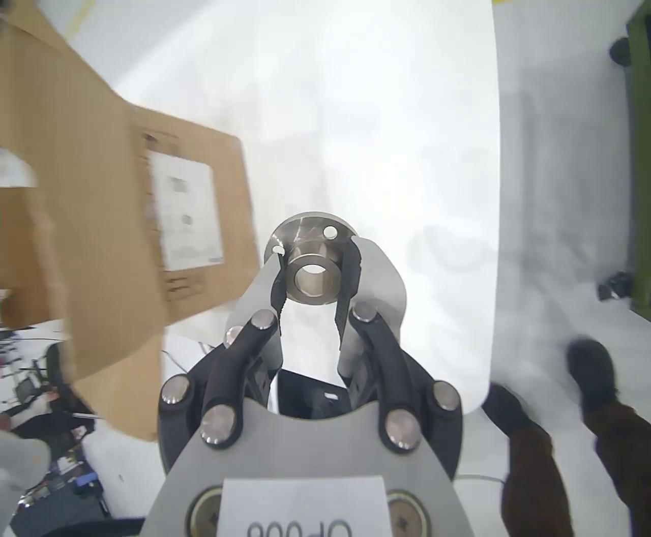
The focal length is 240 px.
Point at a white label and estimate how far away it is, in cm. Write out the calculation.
Position in the image: (185, 210)
Endpoints: (178, 157), (194, 268)
Size in the image = sqrt((194 - 178)^2 + (268 - 157)^2) = 112 px
Physical size: about 13.0 cm
Depth = focal length * physical size / size in the image = 240 * 13.0 / 112 = 27.9 cm
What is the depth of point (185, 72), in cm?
40.6
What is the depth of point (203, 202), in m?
0.305
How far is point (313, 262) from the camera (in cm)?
13.0
